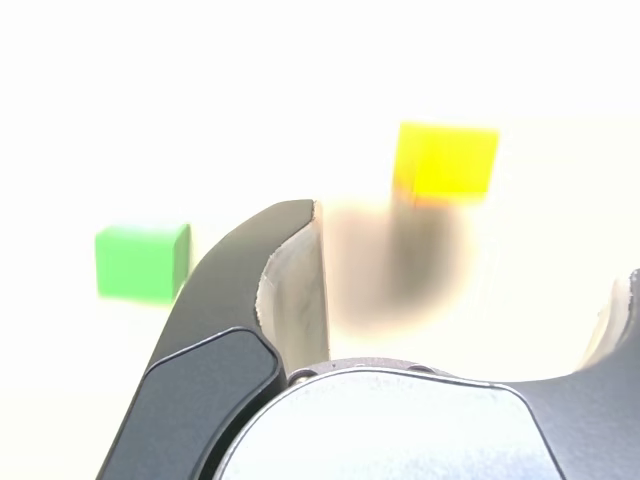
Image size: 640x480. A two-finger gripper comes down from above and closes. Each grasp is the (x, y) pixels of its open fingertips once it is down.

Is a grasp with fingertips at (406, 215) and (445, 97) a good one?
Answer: Yes

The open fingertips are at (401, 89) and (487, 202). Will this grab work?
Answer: Yes

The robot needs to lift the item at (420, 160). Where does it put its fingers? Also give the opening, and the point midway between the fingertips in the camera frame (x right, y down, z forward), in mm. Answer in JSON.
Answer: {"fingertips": [[438, 207], [448, 104]], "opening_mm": 59, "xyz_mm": [73, -48, 226]}

